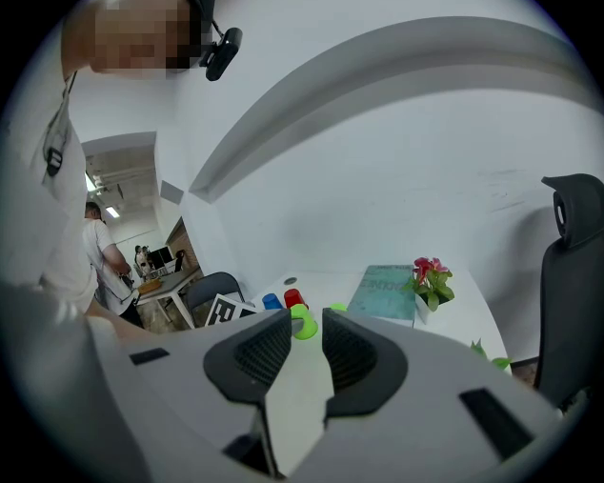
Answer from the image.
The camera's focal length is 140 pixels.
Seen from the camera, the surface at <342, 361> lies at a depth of three inches.
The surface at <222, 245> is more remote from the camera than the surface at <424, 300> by thirty-seven inches.
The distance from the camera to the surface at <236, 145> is twenty-four inches.
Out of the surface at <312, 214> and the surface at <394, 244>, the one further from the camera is the surface at <312, 214>.
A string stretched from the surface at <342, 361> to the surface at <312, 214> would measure twenty-two inches.
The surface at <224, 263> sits forty-seven inches from the camera.
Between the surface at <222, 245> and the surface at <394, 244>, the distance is forty-nine inches.
